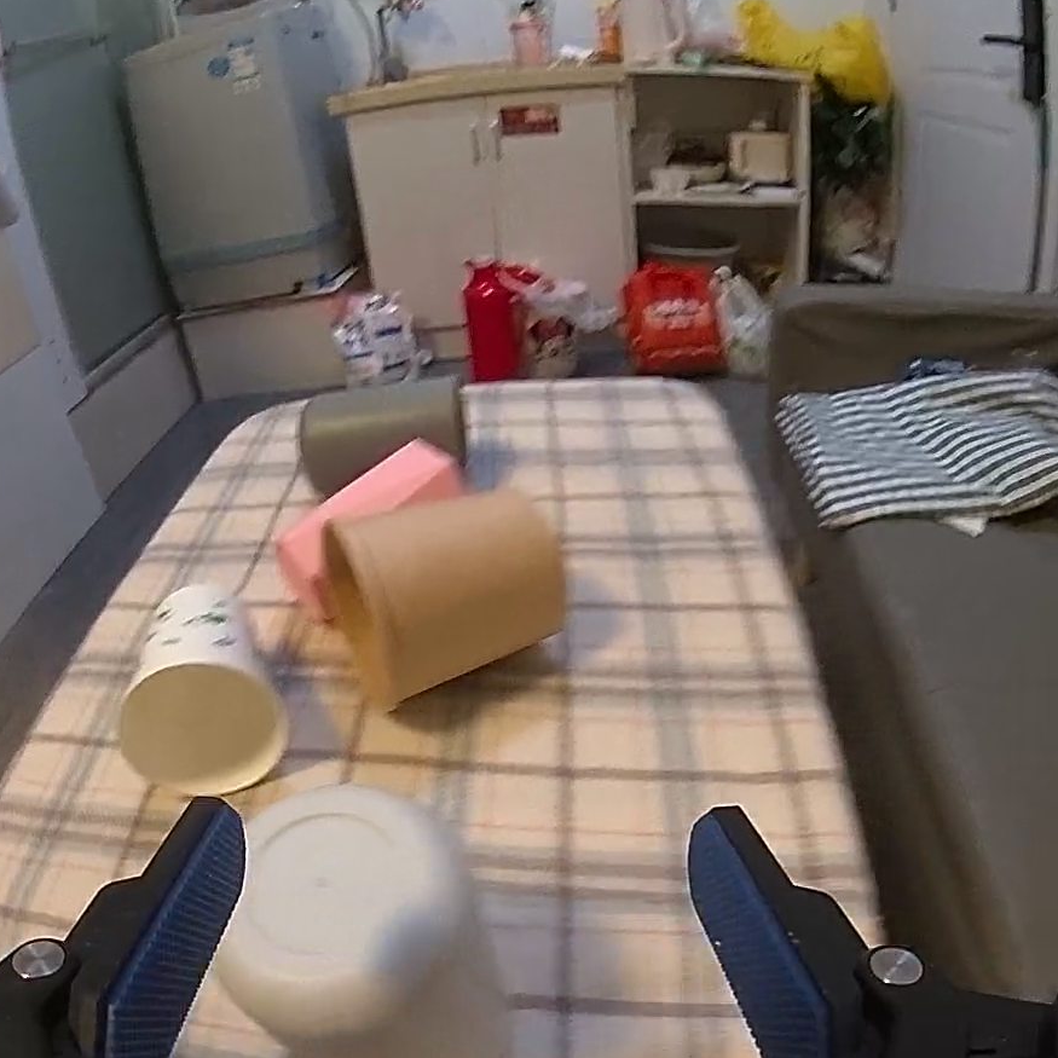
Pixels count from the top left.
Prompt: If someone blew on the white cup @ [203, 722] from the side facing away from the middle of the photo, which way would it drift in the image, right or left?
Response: right

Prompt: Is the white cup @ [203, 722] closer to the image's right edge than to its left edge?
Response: no

